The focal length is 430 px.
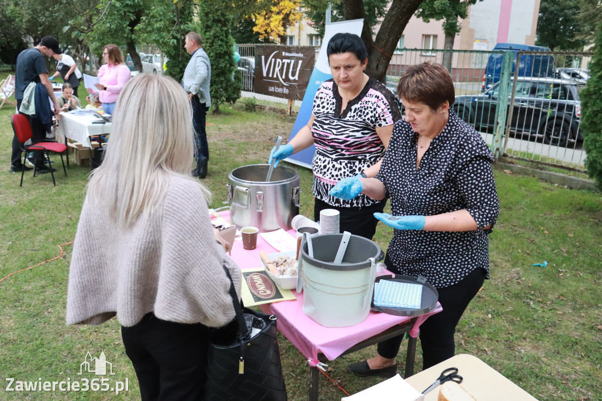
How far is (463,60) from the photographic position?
741 cm

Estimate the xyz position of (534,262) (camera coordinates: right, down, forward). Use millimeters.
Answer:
(2250, 597, 4168)

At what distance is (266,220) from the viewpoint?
8.18 feet

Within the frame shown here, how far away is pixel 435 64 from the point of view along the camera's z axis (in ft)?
5.89

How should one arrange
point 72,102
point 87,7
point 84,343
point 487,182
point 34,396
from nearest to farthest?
point 487,182 < point 34,396 < point 84,343 < point 72,102 < point 87,7

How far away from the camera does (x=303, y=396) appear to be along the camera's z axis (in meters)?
2.58

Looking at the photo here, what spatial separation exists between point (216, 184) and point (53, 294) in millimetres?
2950

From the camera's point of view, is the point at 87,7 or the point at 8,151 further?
the point at 87,7

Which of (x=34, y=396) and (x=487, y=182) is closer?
(x=487, y=182)

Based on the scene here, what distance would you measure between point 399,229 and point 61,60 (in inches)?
389

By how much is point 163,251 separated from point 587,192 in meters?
6.62

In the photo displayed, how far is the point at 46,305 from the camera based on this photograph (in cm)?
334

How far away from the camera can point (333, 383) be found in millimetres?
2658

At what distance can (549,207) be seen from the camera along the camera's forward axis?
219 inches

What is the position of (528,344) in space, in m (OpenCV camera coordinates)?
(1.61, 1.02, 3.06)

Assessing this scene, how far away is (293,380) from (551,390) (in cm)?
157

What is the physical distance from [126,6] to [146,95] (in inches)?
629

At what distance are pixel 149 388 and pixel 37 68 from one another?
5850 millimetres

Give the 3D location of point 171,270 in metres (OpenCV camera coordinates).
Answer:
(-0.39, 0.21, 1.32)

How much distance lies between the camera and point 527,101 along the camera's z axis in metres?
7.04

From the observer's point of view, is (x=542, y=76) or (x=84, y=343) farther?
(x=542, y=76)

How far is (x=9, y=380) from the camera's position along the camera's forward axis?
8.54 ft

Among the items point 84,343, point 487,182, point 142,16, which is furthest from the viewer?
point 142,16
